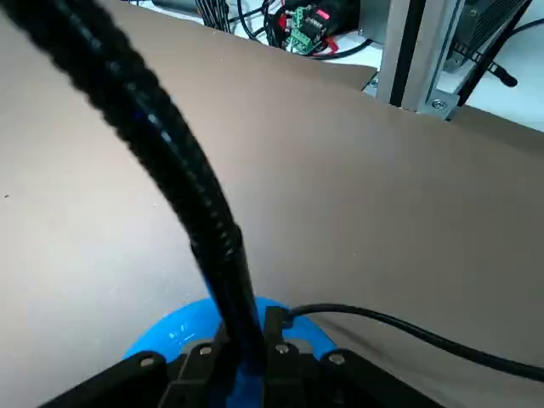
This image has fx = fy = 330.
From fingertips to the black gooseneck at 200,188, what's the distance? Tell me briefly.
Measured at the fingertips, my distance to the black gooseneck at 200,188 is 4.5 in.

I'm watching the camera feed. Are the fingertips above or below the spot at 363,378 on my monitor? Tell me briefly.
In the photo, the fingertips are above the spot at 363,378.

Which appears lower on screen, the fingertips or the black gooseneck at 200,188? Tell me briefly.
In the picture, the fingertips appear lower than the black gooseneck at 200,188.

